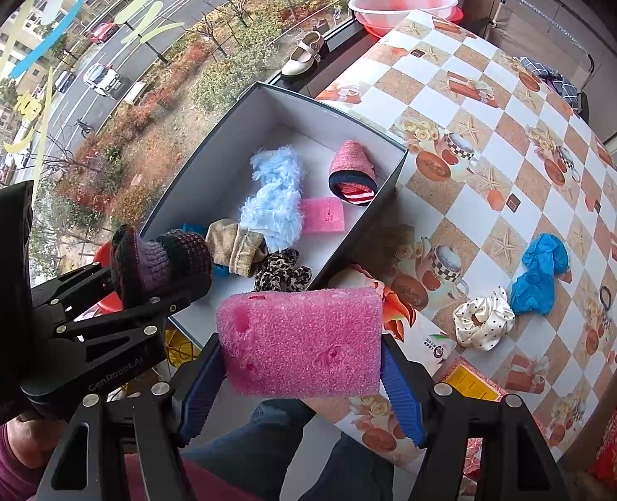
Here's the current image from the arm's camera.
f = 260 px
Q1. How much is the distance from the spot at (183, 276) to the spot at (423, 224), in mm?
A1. The distance is about 279 mm.

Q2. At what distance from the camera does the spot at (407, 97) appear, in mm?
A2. It's roughly 334 mm from the lens.

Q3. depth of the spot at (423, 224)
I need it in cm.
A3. It's 30.7 cm away.

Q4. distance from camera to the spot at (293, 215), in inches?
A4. I'd estimate 11.0 in.

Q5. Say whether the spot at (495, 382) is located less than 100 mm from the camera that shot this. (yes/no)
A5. No

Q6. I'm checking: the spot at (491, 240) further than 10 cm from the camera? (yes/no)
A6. Yes

